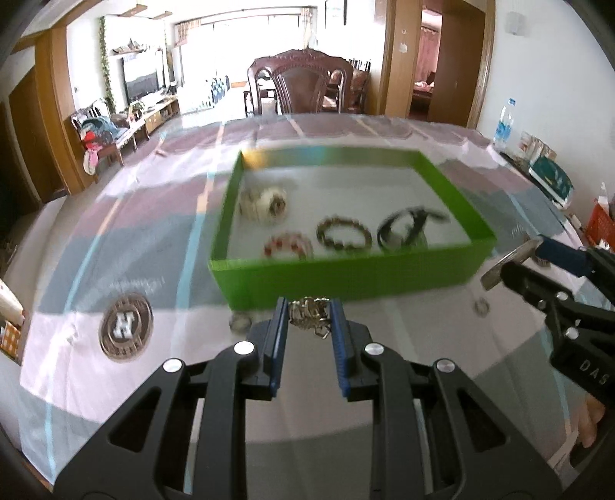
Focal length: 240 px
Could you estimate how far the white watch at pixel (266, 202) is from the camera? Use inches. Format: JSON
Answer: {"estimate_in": 10.8}
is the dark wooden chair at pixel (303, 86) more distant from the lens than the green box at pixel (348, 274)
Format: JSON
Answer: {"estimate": true}
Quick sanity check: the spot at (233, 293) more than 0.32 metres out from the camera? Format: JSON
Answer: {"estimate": false}
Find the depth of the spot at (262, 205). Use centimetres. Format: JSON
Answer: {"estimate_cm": 27.4}
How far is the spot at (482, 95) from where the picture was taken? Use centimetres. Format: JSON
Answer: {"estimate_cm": 79.6}
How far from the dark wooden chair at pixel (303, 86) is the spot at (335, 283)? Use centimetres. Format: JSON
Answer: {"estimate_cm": 95.4}
